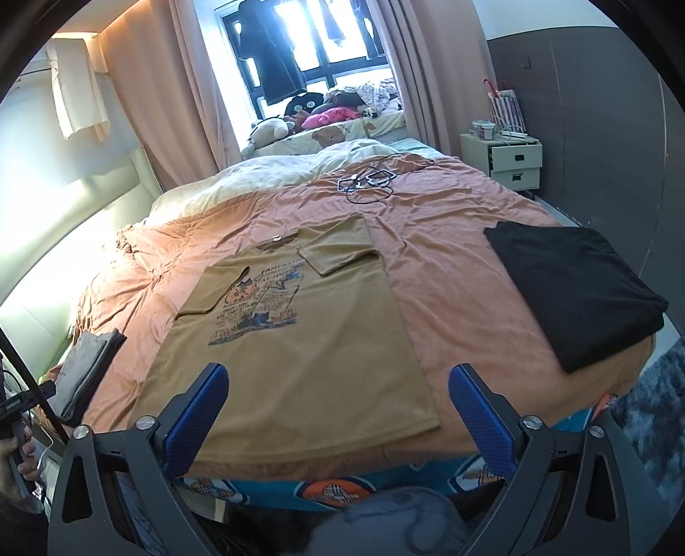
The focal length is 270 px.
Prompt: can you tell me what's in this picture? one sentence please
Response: a tan printed shirt is spread out on a bed with an orange-pink cover, with dark folded fabric to its right, gripper jaws in the foreground, and a window with hanging clothes at the back.

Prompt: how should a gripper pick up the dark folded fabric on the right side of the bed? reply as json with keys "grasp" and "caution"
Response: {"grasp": "pinch all the layers together along one edge", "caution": "lift slowly and keep it level so it doesn't unfold"}

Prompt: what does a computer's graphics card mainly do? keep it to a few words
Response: renders images for the display

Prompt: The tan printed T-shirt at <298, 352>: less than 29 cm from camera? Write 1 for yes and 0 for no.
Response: 0

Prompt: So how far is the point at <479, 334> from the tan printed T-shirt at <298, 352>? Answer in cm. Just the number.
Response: 27.0

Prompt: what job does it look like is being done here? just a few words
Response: folding clothes on a bed

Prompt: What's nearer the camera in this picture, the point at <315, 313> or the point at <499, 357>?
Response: point at <499, 357>

